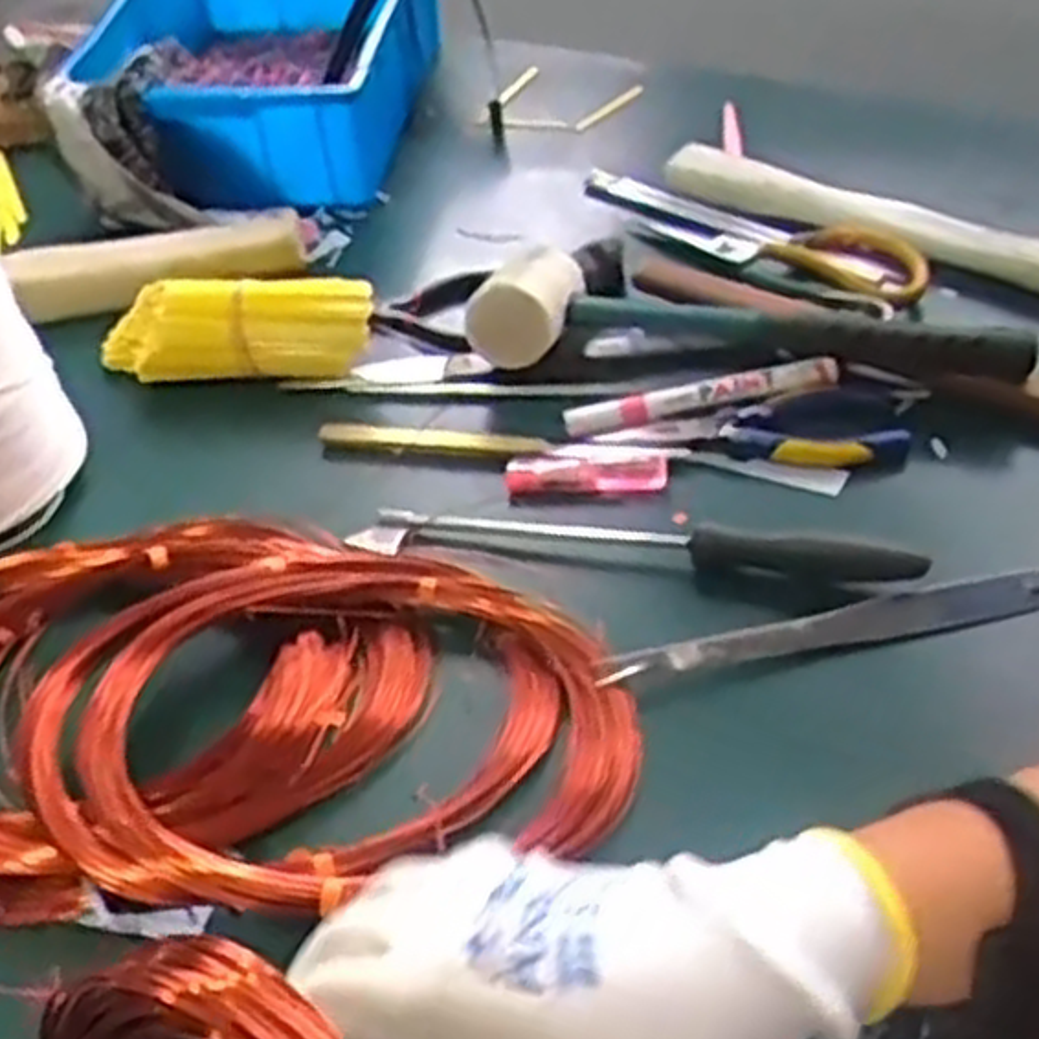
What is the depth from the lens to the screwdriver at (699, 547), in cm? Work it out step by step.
Edge pixels: (377, 512), (931, 568)
Physical size across the line of sight ≈ 25.5 cm
Size in the image = √((931 − 377)² + (568 − 512)²) = 557 px
Focal length ≈ 1330 px
Distance = focal length × physical size / size in the image = 1330 × 25.5 / 557 = 60.9 cm
